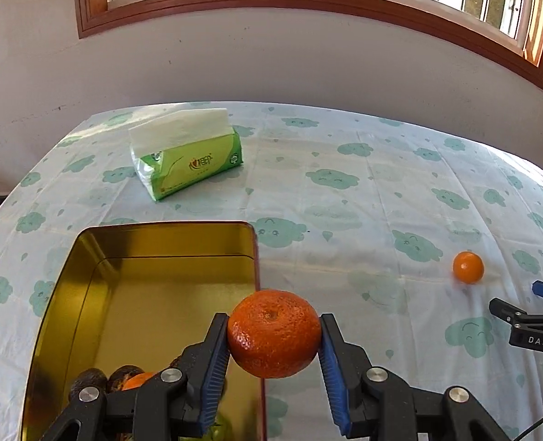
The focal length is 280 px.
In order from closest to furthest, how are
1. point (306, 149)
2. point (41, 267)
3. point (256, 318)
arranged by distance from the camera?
1. point (256, 318)
2. point (41, 267)
3. point (306, 149)

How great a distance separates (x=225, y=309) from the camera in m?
0.236

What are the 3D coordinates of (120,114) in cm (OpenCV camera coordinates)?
(-35.4, -25.7, 56.6)

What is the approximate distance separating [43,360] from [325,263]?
10.86 inches

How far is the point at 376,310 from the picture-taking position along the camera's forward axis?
238 mm

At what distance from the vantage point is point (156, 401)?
0.059 meters

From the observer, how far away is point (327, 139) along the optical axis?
0.466m

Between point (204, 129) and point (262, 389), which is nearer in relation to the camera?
point (262, 389)

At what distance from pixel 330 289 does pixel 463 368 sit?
15.5 cm

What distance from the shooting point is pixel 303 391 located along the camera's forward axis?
0.609ft

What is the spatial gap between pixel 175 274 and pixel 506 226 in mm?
475

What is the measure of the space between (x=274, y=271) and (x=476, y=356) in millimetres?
223

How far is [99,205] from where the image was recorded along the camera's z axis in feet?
1.103

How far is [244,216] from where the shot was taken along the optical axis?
32.2cm

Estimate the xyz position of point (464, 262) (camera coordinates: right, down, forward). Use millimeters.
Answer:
(207, 39, 249)

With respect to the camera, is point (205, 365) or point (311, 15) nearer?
point (205, 365)

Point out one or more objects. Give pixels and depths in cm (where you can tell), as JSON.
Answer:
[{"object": "tissue pack", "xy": [184, 153], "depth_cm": 32.9}, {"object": "orange", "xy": [273, 333], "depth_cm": 9.6}, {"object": "green fruit", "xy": [208, 438]}, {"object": "tin", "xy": [166, 253], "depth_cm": 26.8}]

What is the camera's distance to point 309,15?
0.609 metres
